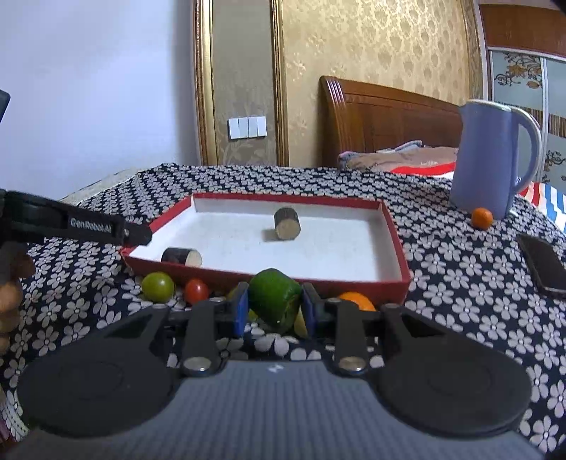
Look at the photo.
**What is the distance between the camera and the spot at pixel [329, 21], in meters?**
1.112m

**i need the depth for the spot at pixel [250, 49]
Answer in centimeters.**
98.6cm

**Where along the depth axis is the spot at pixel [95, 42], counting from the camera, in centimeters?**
69.9cm

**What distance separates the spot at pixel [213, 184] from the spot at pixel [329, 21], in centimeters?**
121.2cm

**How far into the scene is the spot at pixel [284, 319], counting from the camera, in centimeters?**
12.7cm

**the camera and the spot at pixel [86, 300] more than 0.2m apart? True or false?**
true

